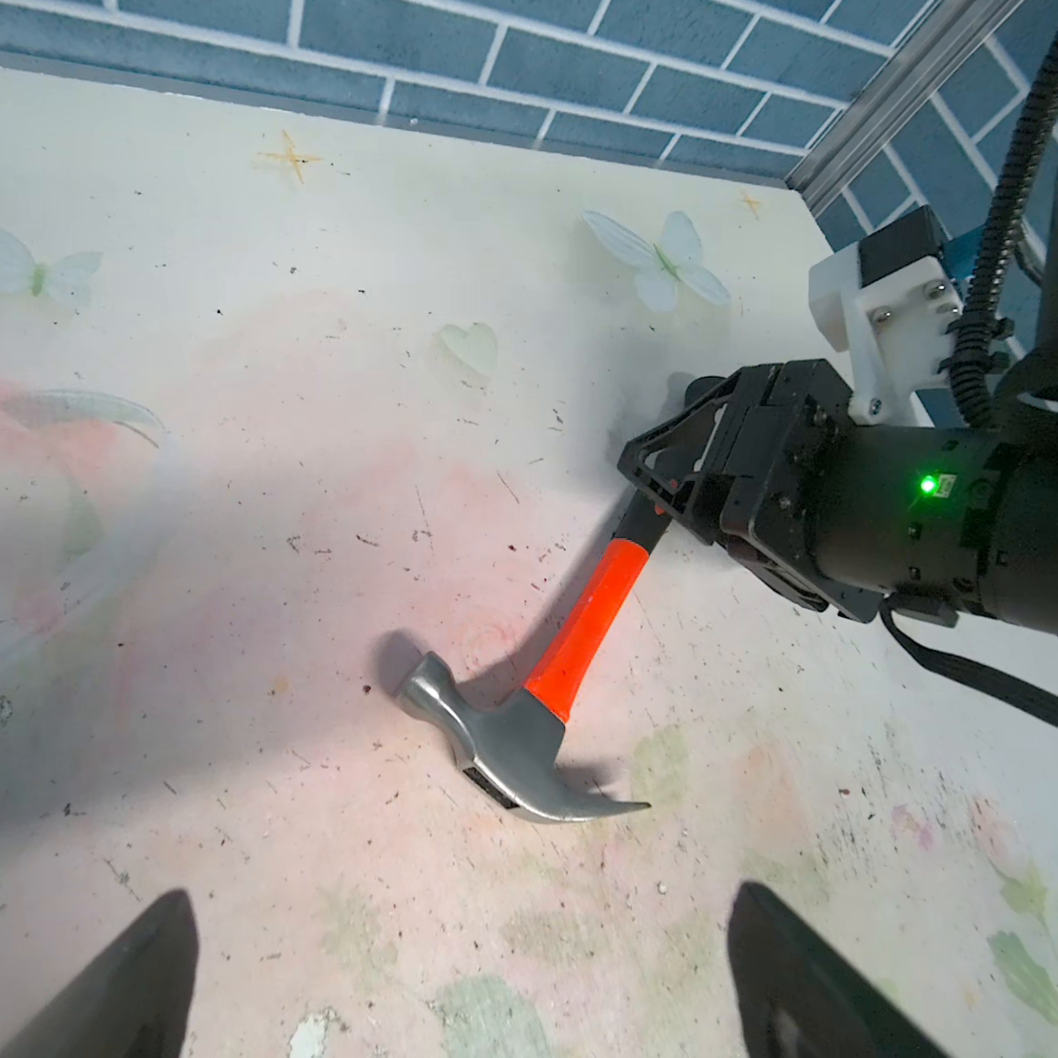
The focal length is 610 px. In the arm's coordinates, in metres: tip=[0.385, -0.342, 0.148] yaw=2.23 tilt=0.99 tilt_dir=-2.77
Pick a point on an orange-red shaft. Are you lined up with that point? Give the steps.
Orange-red shaft: at (588, 626)
Spot straight below the gripper: (306, 887)
Error right in the image ~ 0.109 m
Error up in the image ~ 0.093 m
Image right, in the arm's axes = (cos(yaw), sin(yaw)) = (cos(2.23), sin(2.23)) = (-0.612, 0.790)
Image up, in the arm's axes = (-sin(yaw), cos(yaw)) = (-0.790, -0.612)
Move = error right * image right + error up * image up = 0.109 * (-0.612, 0.790) + 0.093 * (-0.790, -0.612) = (-0.140, 0.029) m
New position = tip + move = (0.385, -0.342) + (-0.140, 0.029) = (0.245, -0.313) m
Distance to move = sqrt((-0.140)**2 + 0.029**2) = 0.143 m
Lined up (within 0.02 m)? 0.143 >= 0.02, so no
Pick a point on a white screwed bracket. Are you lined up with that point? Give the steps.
White screwed bracket: at (887, 310)
Spot straight below the gripper: (306, 887)
Error right in the image ~ 0.175 m
Error up in the image ~ 0.180 m
Image right, in the arm's axes = (cos(yaw), sin(yaw)) = (cos(2.23), sin(2.23)) = (-0.612, 0.790)
Image up, in the arm's axes = (-sin(yaw), cos(yaw)) = (-0.790, -0.612)
Move = error right * image right + error up * image up = 0.175 * (-0.612, 0.790) + 0.180 * (-0.790, -0.612) = (-0.249, 0.028) m
New position = tip + move = (0.385, -0.342) + (-0.249, 0.028) = (0.136, -0.314) m
Distance to move = sqrt((-0.249)**2 + 0.028**2) = 0.251 m
Lined up (within 0.02 m)? 0.251 >= 0.02, so no
